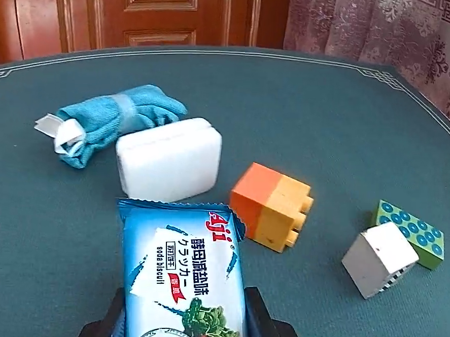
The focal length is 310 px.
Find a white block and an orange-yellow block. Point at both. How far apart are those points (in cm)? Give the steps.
White block: pixel (172, 161), depth ≈ 17.8 cm
Orange-yellow block: pixel (271, 202), depth ≈ 16.5 cm
Offset in the image plane ≈ 5.9 cm
Depth offset = 17.8 - 16.5 = 1.3 cm
Total distance = √(offset in the image plane² + depth offset²) = √(5.9² + 1.3²) = 6.0 cm
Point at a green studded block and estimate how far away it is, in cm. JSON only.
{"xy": [426, 238], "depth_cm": 17.1}
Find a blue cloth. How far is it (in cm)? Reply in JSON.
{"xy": [105, 119], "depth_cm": 21.0}
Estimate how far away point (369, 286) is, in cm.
15.3
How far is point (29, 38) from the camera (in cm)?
65.9
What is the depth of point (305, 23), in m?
0.515
